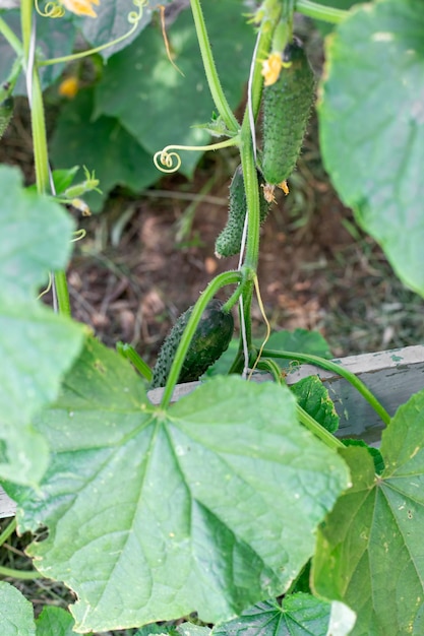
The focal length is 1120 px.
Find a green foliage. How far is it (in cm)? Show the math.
Position in the image: (176, 496)
Opposite edges: (11, 493), (335, 496)
Apparent size = sqrt((335 - 11)**2 + (496 - 493)**2) = 324 px
Actual size ~ 18.5 cm
Distance = focal length * actual size / apparent size = 1120 * 18.5 / 324 = 64.0 cm
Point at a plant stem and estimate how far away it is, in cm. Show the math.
Position in the image: (192, 328)
Opposite edges: (161, 407), (225, 271)
Apparent size = sqrt((225 - 161)**2 + (407 - 271)**2) = 150 px
Actual size ~ 8.9 cm
Distance = focal length * actual size / apparent size = 1120 * 8.9 / 150 = 66.5 cm
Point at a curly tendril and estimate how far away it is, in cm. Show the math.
Position in the image: (170, 156)
Opposite edges: (154, 163), (238, 138)
Apparent size = sqrt((238 - 154)**2 + (163 - 138)**2) = 88 px
Actual size ~ 6.2 cm
Distance = focal length * actual size / apparent size = 1120 * 6.2 / 88 = 78.9 cm
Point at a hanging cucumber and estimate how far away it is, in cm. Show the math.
Position in the image: (286, 115)
Opposite edges: (274, 184), (297, 41)
Apparent size = sqrt((297 - 274)**2 + (184 - 41)**2) = 145 px
Actual size ~ 8.5 cm
Distance = focal length * actual size / apparent size = 1120 * 8.5 / 145 = 65.7 cm
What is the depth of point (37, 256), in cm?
53.2
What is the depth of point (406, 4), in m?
0.562
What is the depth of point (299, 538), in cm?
63.1
